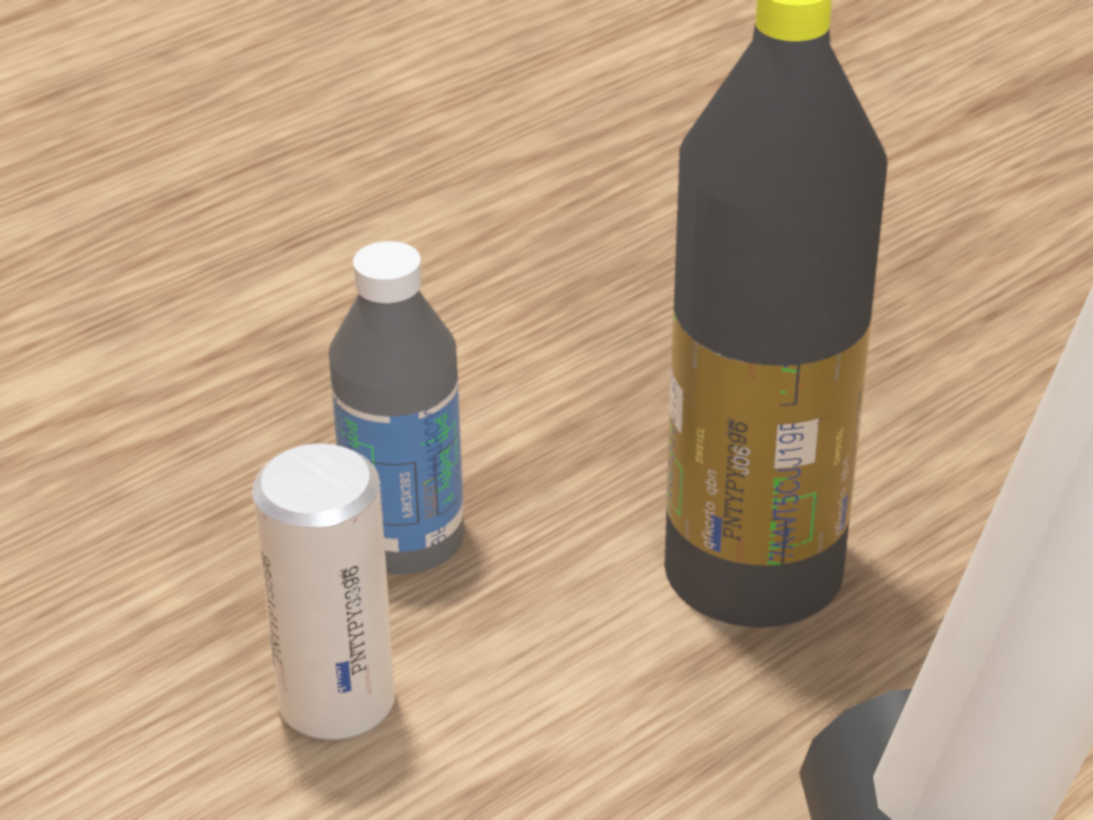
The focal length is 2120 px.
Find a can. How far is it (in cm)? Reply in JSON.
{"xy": [325, 589], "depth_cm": 88.7}
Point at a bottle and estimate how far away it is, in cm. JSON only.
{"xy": [771, 326], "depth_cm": 89.5}
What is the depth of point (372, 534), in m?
0.89
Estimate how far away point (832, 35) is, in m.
1.46
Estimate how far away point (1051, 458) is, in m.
0.58
